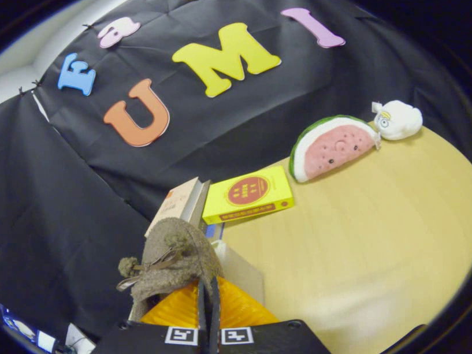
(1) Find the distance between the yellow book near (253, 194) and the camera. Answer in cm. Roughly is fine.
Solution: 52 cm
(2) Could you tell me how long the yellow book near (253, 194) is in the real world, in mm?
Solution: 257 mm
